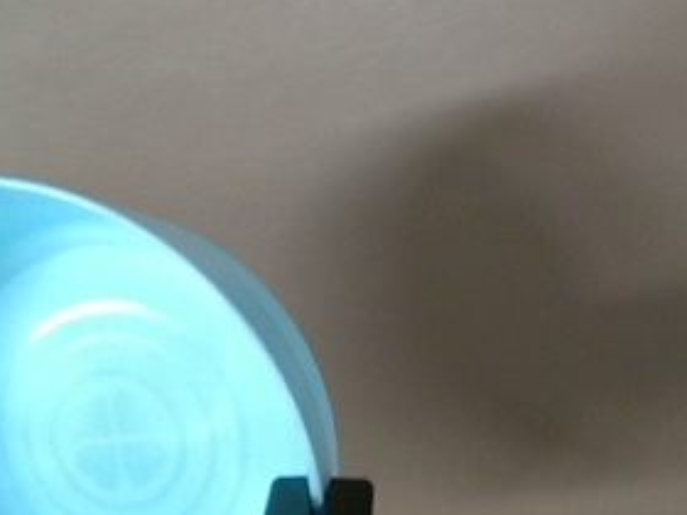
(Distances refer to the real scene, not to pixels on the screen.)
The straight-line distance between the spot at (94, 388) and the spot at (479, 312) is 127 millimetres.
As the crow flies, the spot at (192, 91) to the spot at (511, 435) is 150 millimetres.
The camera's distance to the spot at (511, 435) comes out to 300 millimetres.
The image puts the spot at (94, 388) at a depth of 208 millimetres.
